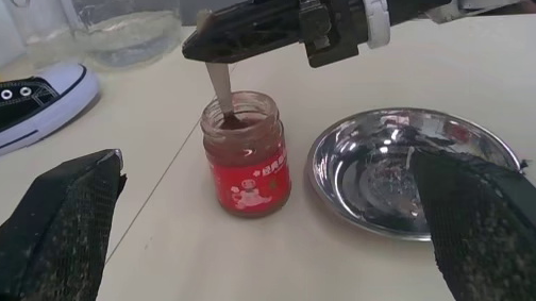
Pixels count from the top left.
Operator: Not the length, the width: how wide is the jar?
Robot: 5.2 cm
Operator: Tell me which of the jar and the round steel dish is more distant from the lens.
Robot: My answer is the round steel dish.
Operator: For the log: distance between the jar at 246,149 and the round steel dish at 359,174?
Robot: The distance is about 9.8 cm.
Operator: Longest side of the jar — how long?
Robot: It measures roughly 8.7 cm.
